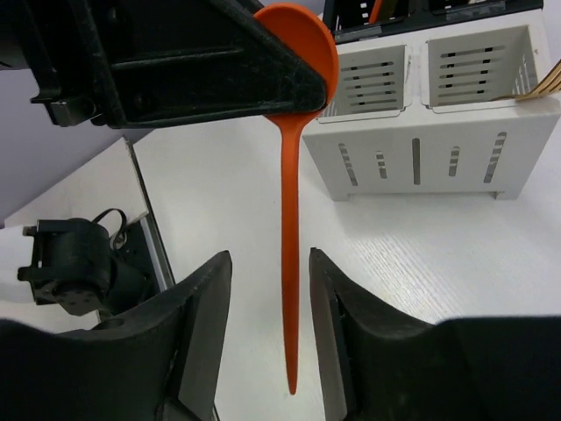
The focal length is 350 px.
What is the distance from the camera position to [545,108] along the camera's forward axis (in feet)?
0.767

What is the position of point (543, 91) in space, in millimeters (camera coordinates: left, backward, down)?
(-167, -219, -78)

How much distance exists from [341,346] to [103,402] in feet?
0.139

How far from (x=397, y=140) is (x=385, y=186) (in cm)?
7.8

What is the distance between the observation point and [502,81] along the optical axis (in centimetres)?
31.7

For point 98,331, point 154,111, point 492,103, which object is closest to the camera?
point 98,331

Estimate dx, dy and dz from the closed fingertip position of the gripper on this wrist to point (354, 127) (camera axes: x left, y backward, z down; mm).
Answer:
(-65, -135, -89)

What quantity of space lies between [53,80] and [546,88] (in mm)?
268

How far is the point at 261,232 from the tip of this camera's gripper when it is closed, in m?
0.278

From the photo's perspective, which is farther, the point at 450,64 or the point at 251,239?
the point at 251,239

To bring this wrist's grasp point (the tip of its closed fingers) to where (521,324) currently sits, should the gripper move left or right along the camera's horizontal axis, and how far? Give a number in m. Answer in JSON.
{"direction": "right", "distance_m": 0.028}

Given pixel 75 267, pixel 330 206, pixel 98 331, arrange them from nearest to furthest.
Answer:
1. pixel 98 331
2. pixel 75 267
3. pixel 330 206

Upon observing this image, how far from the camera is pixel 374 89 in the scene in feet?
1.164

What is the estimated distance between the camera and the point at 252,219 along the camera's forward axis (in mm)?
440

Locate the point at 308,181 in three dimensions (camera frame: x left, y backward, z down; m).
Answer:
(-0.032, -0.434, -0.040)

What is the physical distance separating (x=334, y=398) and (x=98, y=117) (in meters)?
0.134

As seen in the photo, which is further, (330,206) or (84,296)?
(330,206)

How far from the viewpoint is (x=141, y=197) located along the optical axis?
51.9 centimetres

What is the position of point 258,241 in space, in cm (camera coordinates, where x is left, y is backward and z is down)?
(2.9, -42.3, 3.5)

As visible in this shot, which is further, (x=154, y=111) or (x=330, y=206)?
(x=330, y=206)

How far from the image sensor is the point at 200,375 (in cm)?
8.9

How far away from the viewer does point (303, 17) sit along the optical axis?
125mm

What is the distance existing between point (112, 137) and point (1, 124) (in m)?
0.154

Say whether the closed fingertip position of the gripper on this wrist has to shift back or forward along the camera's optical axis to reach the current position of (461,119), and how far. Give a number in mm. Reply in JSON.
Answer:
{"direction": "forward", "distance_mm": 105}

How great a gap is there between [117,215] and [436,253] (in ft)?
1.452

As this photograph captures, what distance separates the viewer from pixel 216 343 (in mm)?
110

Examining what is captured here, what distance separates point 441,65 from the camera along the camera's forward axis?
31.4 cm
